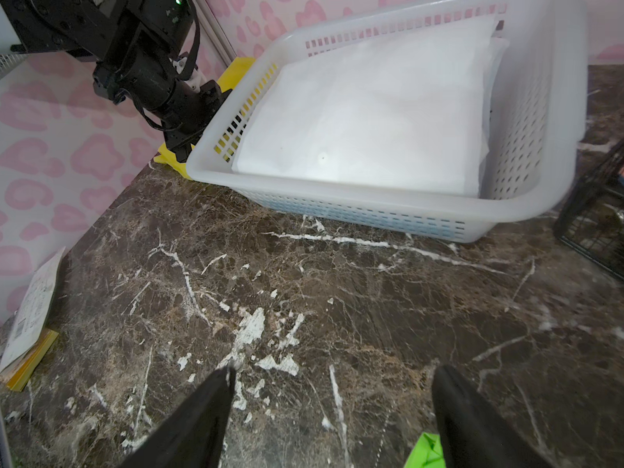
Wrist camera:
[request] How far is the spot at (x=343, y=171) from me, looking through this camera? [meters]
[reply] Approx. 0.250 metres
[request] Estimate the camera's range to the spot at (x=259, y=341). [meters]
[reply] Approx. 0.287 metres
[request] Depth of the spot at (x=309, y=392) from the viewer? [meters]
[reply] Approx. 0.241 metres
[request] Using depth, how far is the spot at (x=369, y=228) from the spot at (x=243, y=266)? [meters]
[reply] Approx. 0.169 metres
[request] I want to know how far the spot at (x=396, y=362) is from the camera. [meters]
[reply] Approx. 0.224 metres
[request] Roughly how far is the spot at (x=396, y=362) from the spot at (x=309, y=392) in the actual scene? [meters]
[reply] Approx. 0.083 metres
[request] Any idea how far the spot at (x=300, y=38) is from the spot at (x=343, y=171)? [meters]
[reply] Approx. 0.252 metres
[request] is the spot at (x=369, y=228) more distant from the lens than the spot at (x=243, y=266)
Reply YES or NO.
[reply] NO
